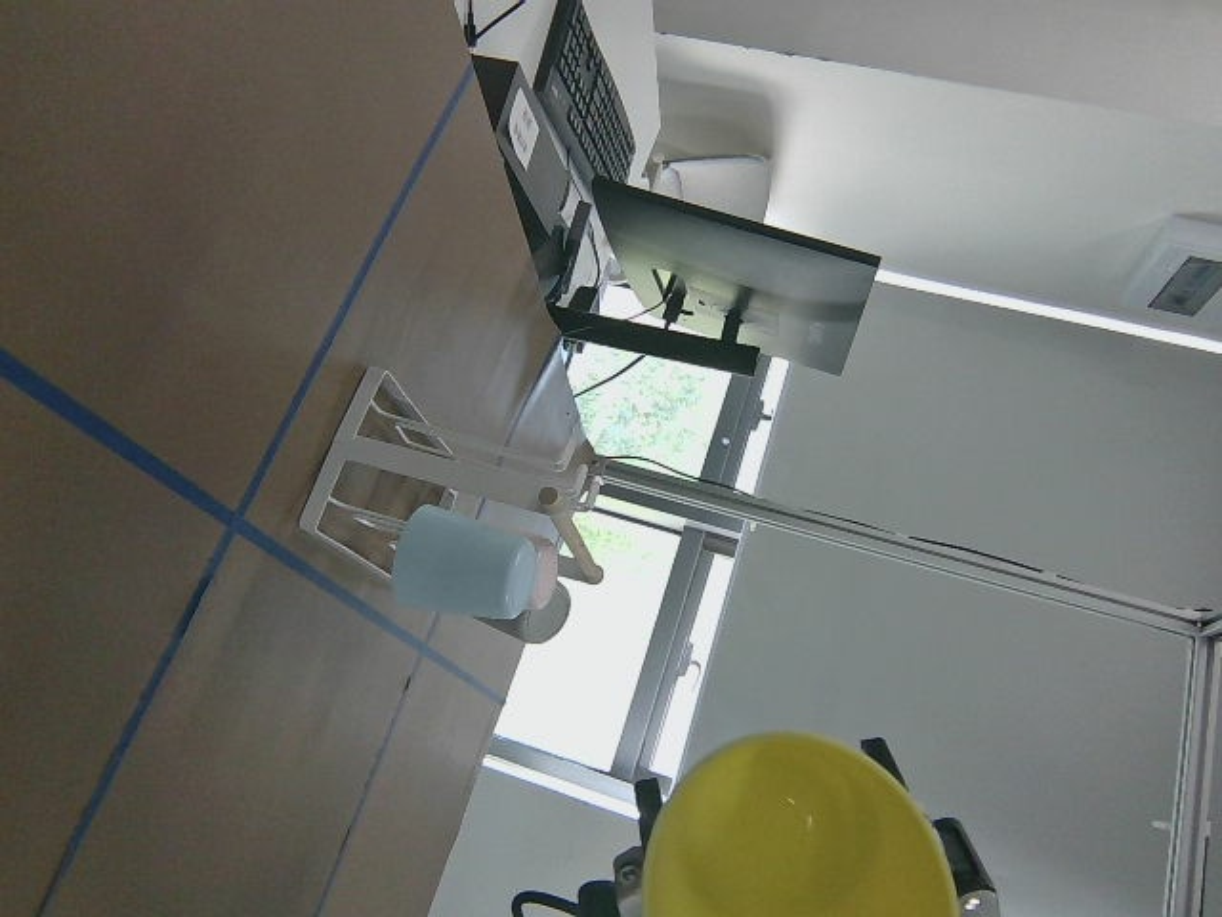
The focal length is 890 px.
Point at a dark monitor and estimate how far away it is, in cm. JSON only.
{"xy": [778, 291], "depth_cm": 105.6}
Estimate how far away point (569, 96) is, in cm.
115.0
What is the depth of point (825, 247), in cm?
91.3
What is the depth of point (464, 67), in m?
0.689
